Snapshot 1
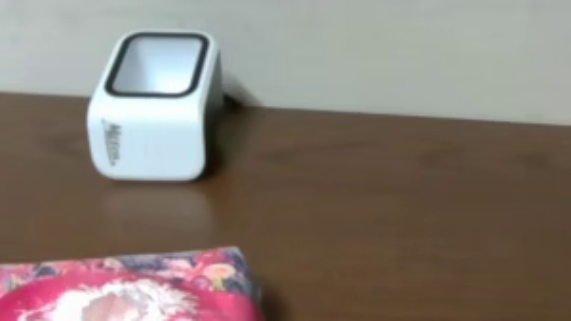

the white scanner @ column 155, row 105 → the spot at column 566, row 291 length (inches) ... 12.6
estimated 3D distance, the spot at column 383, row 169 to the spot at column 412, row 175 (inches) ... 1.0
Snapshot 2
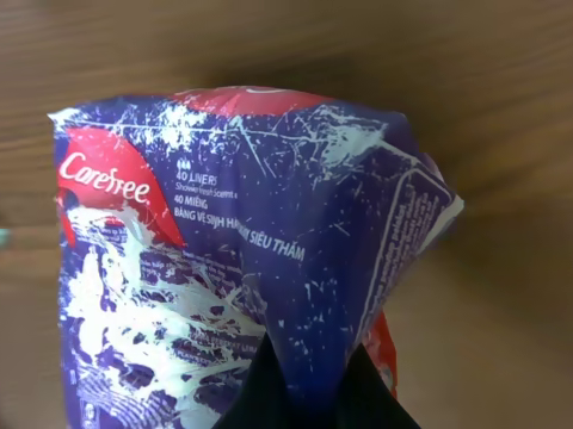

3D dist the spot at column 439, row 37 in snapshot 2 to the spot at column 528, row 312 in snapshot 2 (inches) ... 7.2
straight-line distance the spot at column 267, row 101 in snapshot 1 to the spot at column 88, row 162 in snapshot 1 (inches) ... 7.2
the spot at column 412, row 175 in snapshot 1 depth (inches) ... 19.6
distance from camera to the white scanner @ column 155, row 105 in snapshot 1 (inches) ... 19.1
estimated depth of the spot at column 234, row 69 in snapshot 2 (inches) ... 9.7
